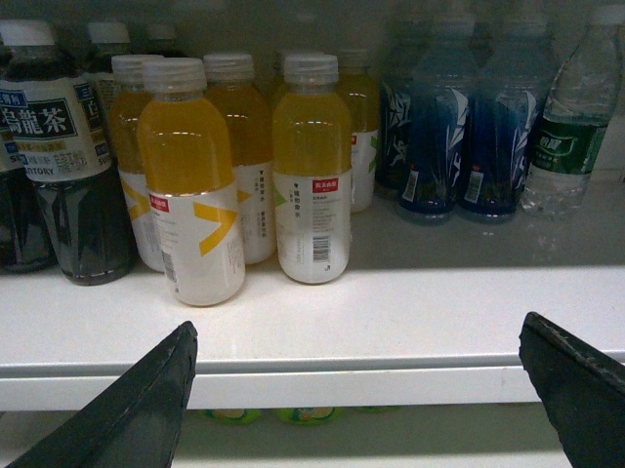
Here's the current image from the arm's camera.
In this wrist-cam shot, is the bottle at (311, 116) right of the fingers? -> Nope
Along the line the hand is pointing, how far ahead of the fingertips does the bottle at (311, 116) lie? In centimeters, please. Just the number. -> 22.1
